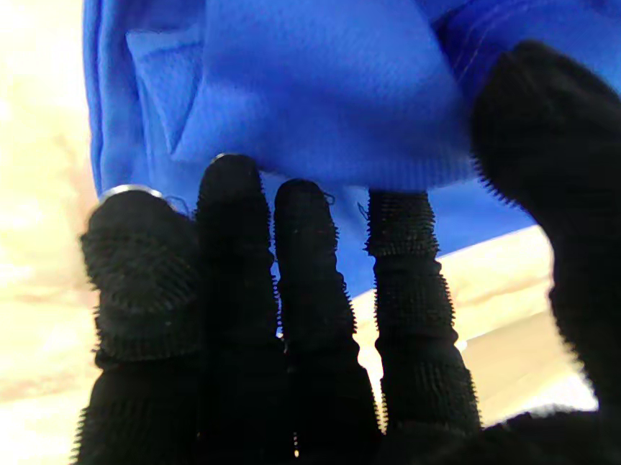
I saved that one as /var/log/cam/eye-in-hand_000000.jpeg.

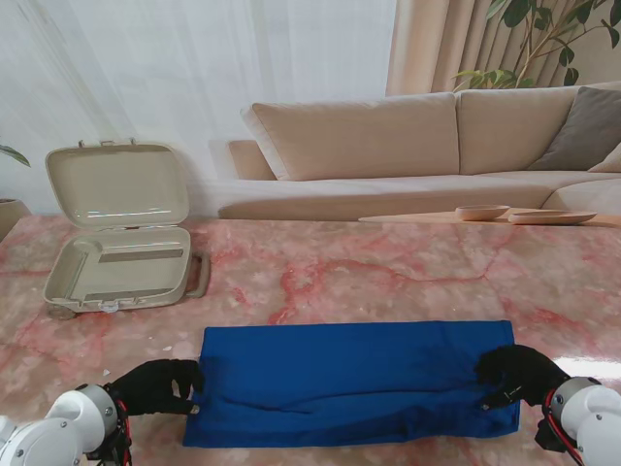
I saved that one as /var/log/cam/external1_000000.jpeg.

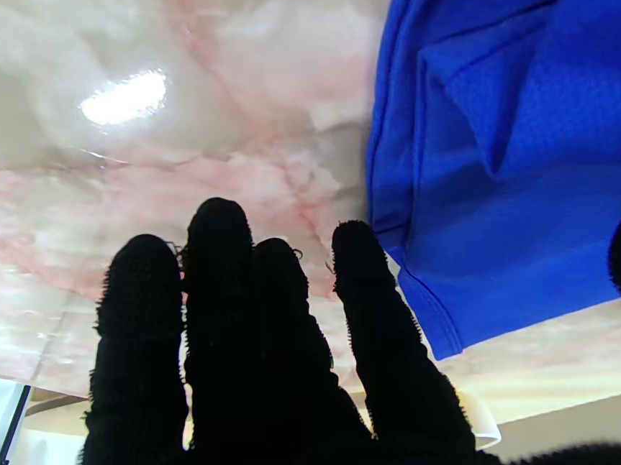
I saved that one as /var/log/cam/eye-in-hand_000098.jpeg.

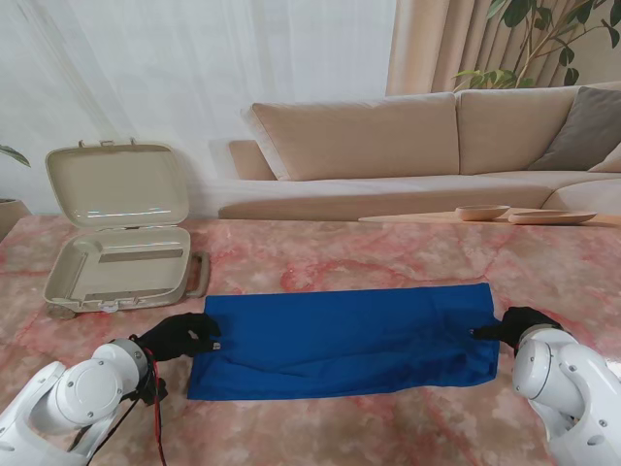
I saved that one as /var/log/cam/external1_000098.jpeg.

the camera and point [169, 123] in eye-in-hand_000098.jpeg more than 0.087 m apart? Yes.
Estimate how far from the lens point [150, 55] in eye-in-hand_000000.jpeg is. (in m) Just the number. 0.111
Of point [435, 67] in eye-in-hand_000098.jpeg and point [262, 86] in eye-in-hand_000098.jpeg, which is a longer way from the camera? point [262, 86] in eye-in-hand_000098.jpeg
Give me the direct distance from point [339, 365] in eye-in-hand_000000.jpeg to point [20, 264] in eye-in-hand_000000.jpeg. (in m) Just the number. 0.148
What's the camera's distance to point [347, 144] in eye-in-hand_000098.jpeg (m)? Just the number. 0.142
